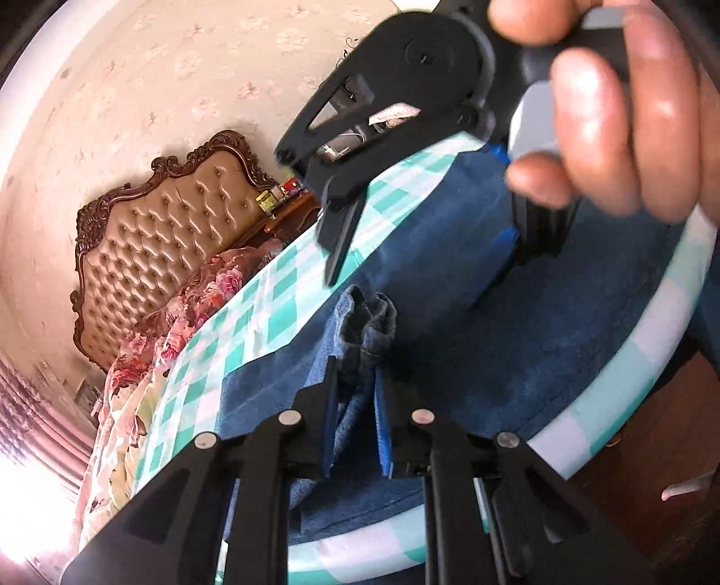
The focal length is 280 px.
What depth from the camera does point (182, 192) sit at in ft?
4.036

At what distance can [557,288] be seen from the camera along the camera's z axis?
5.80 inches

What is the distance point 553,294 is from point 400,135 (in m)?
0.136

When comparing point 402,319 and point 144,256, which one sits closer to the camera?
point 402,319

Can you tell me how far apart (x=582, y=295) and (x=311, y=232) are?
526 mm

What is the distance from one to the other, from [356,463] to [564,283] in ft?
0.570

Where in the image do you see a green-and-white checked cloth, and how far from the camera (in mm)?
(270, 315), 411 mm

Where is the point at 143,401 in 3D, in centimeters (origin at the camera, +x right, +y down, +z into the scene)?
(-59.9, 29.3, 55.8)

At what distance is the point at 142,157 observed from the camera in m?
1.110

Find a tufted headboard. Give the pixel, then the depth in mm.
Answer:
(171,252), 1366 mm

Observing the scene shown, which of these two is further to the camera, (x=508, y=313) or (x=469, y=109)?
(x=508, y=313)

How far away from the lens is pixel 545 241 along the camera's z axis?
0.406 feet

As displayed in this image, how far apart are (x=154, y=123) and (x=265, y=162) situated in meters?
0.787

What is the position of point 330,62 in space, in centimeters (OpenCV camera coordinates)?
(-15.8, -131.7, 114.7)

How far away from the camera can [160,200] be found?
1.205 meters

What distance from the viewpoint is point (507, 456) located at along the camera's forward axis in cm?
5.8

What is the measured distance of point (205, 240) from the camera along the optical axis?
1.396 m

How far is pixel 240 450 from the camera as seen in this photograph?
0.065 m

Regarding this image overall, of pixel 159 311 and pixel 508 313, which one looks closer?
pixel 508 313
